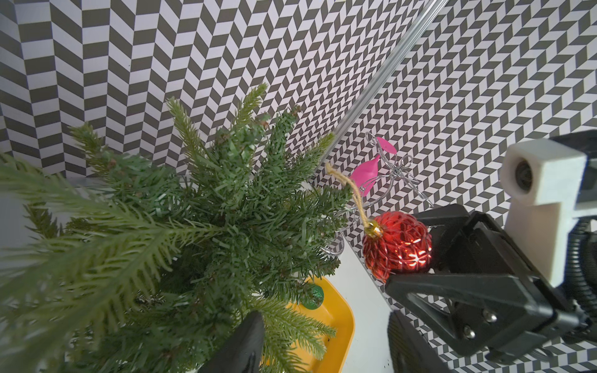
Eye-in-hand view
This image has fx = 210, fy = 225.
Q: how far from the red patterned ornament at column 400, row 246 are the gripper tips right now
Measure in cm. Tell me briefly.
A: 8.6 cm.
